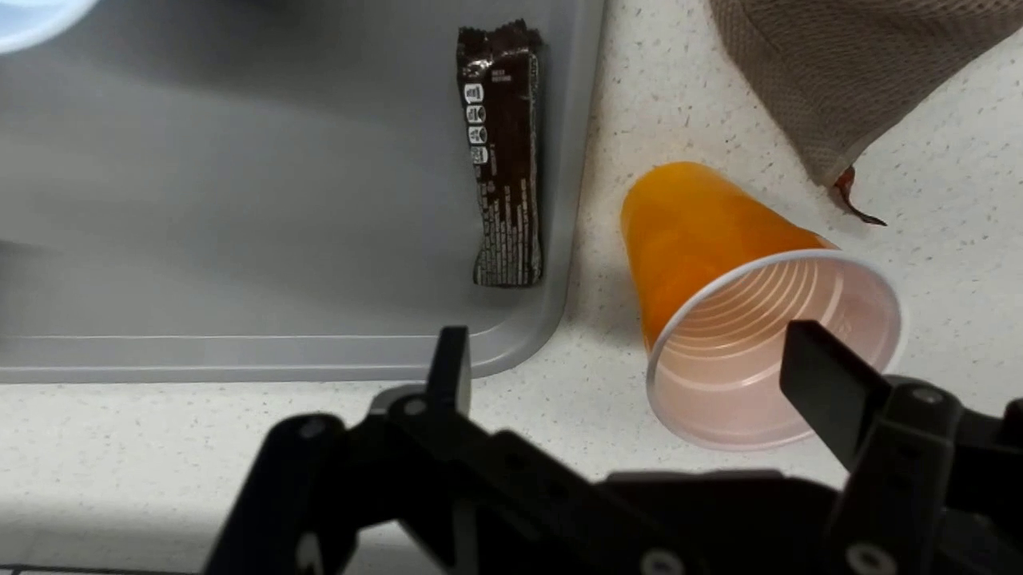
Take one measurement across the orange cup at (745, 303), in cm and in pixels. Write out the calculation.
True size ≈ 8.8 cm
Edges: (671, 429), (793, 224)
Size in pixels = sqrt((793 - 671)^2 + (429 - 224)^2) = 239 px
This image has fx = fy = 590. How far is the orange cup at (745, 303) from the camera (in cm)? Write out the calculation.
Distance from the camera = focal length * true size / size in pixels = 590 * 8.8 / 239 = 21.7 cm
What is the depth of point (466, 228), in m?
0.299
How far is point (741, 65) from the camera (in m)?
0.260
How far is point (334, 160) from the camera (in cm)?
27.5
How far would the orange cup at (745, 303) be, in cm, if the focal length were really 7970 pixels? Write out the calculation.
Distance from the camera = focal length * true size / size in pixels = 7970 * 8.8 / 239 = 293.5 cm
